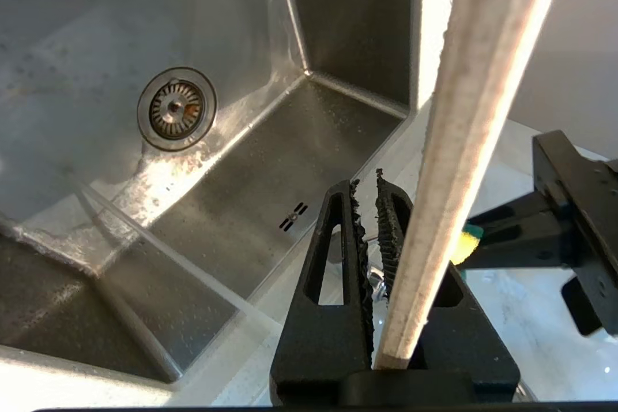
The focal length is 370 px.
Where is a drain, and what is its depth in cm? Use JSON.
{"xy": [176, 107], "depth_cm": 49.6}
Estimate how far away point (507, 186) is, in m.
0.634
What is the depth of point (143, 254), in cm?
52.4
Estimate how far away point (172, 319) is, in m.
0.478
